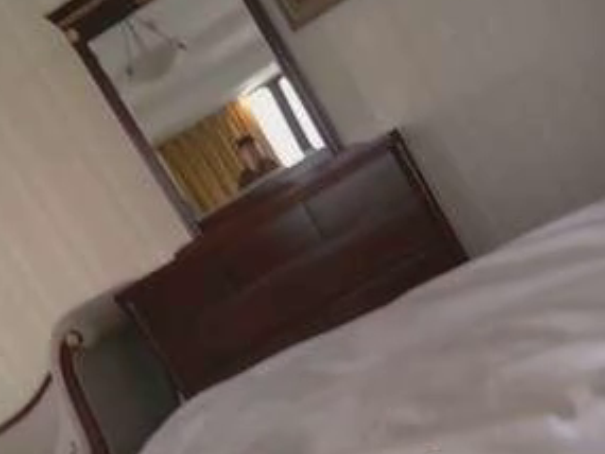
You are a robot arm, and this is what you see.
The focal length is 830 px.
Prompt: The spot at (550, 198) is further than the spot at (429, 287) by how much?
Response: about 6.2 feet

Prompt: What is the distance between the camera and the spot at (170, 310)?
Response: about 9.9 feet

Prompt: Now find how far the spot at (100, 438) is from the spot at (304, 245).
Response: about 3.1 feet

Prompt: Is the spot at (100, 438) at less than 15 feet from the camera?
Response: yes

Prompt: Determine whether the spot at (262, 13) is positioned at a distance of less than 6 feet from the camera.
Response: no

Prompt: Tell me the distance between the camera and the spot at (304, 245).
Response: about 9.6 feet

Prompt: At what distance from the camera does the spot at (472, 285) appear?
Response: about 3.8 feet

